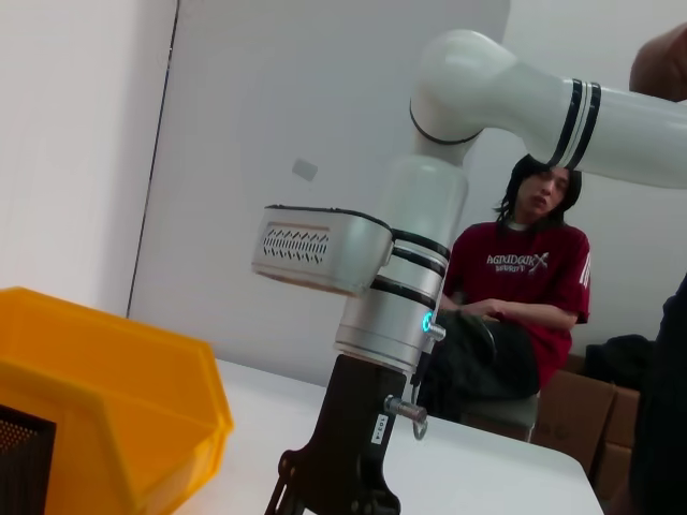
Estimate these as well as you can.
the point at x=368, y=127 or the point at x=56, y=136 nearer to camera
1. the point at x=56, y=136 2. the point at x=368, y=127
1
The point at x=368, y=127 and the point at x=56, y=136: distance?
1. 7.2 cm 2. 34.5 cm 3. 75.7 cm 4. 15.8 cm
2
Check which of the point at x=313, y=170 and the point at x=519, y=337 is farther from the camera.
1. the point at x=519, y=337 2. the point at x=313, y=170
1
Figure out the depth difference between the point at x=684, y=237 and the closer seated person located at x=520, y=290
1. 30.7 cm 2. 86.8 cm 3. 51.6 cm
3
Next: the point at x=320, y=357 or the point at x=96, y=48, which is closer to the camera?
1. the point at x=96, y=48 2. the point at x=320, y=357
1
